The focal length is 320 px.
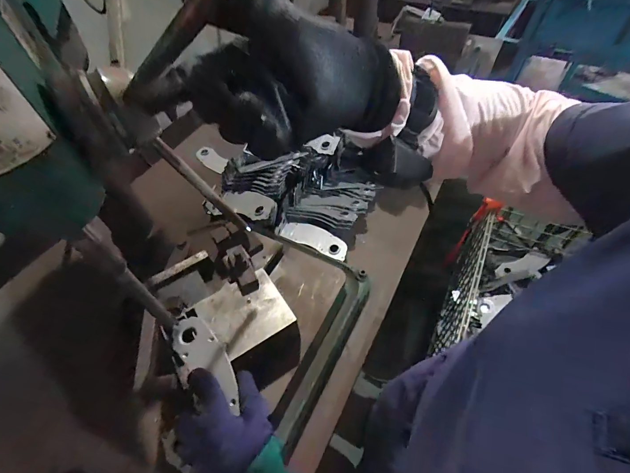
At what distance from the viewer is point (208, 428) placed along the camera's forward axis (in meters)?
0.392

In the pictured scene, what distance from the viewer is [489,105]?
28.3 centimetres

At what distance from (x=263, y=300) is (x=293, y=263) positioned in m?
0.146

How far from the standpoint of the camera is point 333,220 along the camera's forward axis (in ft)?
2.474

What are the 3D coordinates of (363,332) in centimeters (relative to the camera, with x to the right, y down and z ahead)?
(9.7, 19.2, 63.6)

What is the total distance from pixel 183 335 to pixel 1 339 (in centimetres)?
38.8

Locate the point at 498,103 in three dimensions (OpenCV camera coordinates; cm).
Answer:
(16.4, -11.9, 28.9)

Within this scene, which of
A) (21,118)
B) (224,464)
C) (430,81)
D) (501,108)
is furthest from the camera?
(224,464)

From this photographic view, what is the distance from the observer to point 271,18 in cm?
19.4

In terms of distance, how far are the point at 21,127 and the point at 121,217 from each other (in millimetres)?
412

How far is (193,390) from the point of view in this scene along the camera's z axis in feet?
1.399

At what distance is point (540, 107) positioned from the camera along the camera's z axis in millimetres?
297

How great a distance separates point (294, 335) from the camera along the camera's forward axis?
0.520m

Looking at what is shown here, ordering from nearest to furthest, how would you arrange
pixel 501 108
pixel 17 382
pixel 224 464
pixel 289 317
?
pixel 501 108 < pixel 224 464 < pixel 289 317 < pixel 17 382

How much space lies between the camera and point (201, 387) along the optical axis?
0.430m

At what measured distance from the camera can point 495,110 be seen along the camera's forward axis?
0.939 ft

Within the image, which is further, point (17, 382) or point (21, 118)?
point (17, 382)

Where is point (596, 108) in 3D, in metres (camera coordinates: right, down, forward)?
(0.231, -0.105, 0.264)

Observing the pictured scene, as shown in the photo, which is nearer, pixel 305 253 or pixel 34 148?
pixel 34 148

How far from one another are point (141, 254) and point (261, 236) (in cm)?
22.7

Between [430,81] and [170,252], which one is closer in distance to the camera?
[430,81]

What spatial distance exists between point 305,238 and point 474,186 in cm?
44.4

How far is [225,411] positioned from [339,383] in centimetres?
24.4
